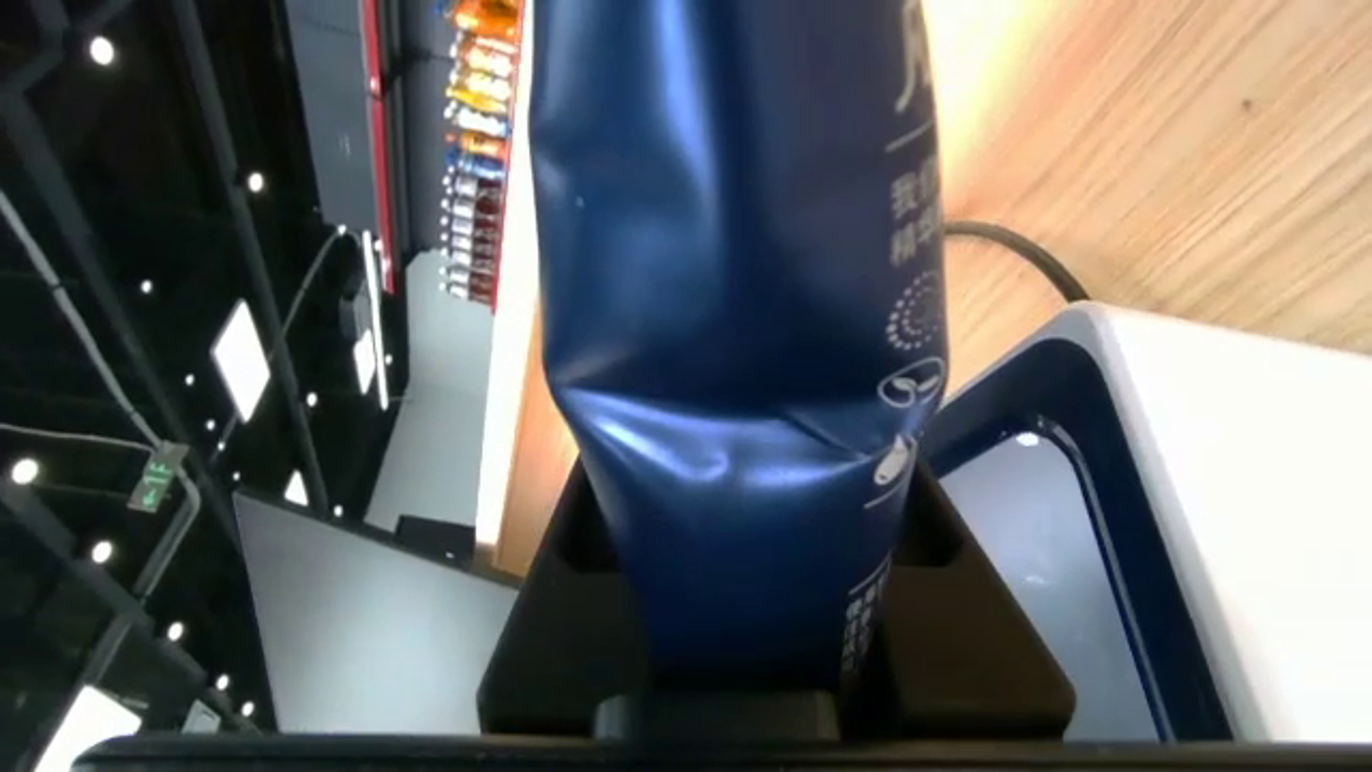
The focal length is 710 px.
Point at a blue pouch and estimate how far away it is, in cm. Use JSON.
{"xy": [732, 114], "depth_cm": 4.7}
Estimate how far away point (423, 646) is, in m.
0.710
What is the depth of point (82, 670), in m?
3.134
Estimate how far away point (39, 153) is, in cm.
257.5
